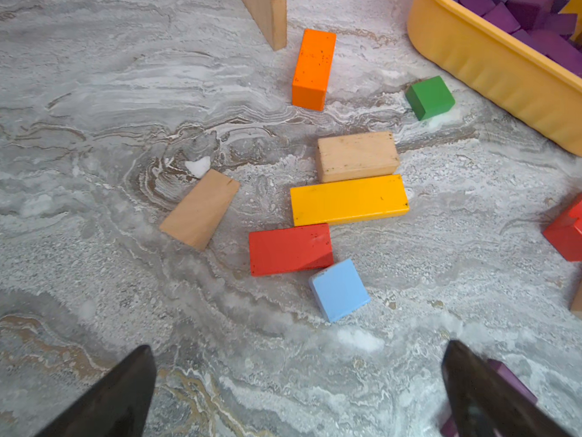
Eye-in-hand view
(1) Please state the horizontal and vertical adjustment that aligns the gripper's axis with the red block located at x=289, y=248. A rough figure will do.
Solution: Left: 0.01 m, down: 0.04 m.
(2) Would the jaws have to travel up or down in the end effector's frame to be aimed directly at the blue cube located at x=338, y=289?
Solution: Down.
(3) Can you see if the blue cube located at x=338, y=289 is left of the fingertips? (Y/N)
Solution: N.
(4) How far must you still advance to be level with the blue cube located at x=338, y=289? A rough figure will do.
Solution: 0.08 m.
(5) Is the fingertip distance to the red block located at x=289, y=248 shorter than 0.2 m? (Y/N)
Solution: Y.
